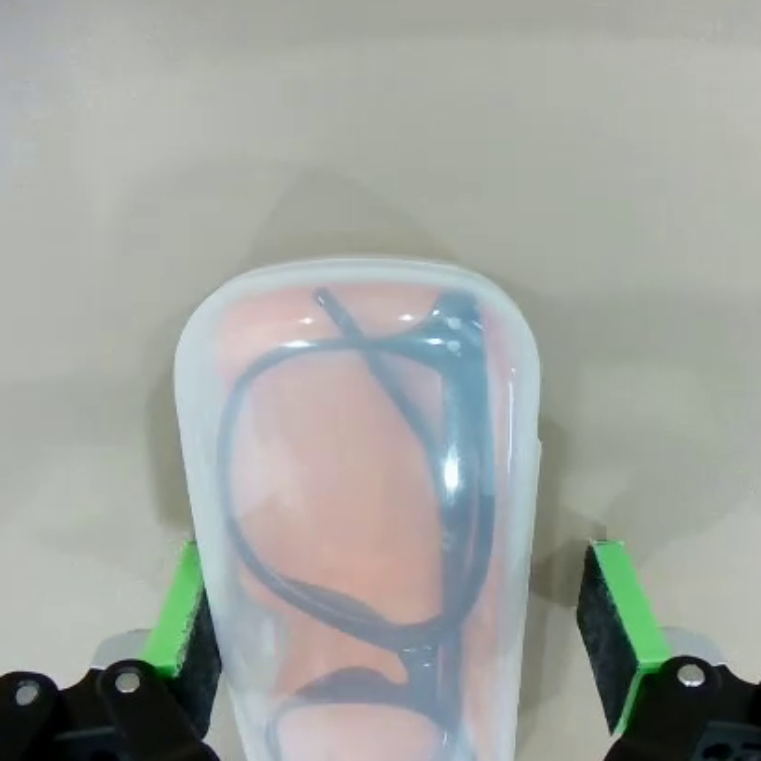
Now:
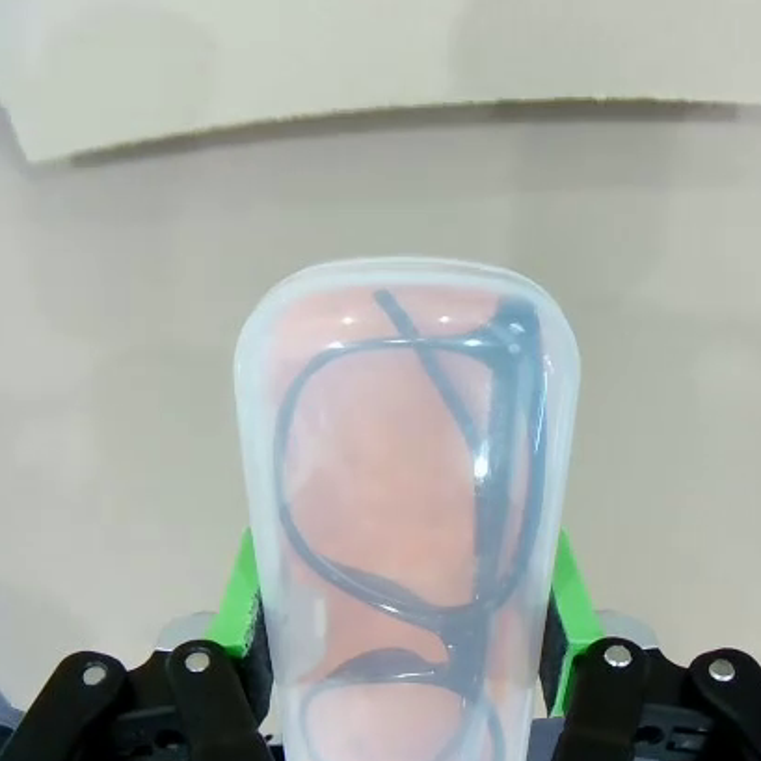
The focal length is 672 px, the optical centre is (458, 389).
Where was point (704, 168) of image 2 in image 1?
[760, 17]
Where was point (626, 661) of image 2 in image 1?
on the gripper
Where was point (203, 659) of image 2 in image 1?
on the gripper
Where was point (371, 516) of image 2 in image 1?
moved
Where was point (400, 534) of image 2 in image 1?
moved
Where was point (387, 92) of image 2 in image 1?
out of view
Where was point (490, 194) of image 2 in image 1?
[269, 67]
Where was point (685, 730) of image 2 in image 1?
on the gripper
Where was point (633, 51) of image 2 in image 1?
out of view
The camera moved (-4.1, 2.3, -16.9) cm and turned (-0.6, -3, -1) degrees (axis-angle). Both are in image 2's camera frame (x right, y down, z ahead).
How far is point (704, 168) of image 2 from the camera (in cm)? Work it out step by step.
In image 1: (760, 17)
Lens distortion: too large to triangulate
Estimated depth: about 27.9 cm
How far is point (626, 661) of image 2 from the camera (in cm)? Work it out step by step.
In image 1: it moves with the camera, so can't triangulate
Estimated depth: about 9.8 cm
